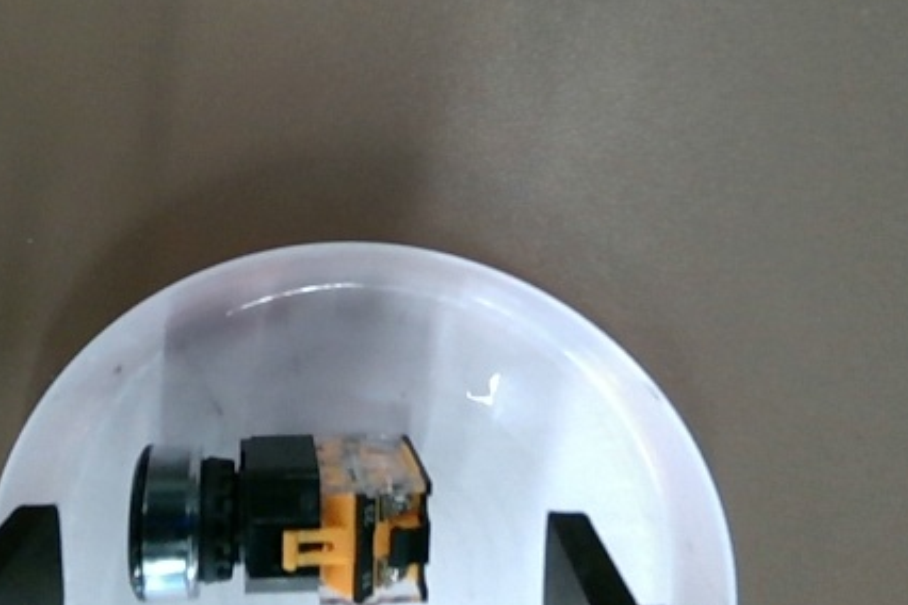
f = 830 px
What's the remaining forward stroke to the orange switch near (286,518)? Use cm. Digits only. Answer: 1.7
